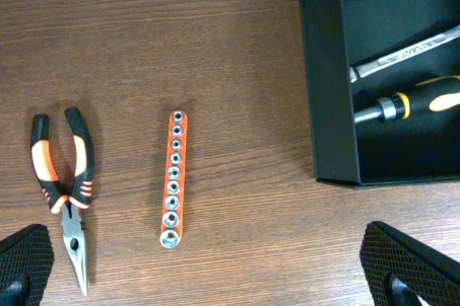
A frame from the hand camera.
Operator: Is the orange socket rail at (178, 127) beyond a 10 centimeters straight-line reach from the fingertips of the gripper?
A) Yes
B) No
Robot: A
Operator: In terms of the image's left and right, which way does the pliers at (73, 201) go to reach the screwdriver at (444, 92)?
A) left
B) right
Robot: B
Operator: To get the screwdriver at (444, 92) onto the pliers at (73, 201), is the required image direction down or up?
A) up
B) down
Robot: B
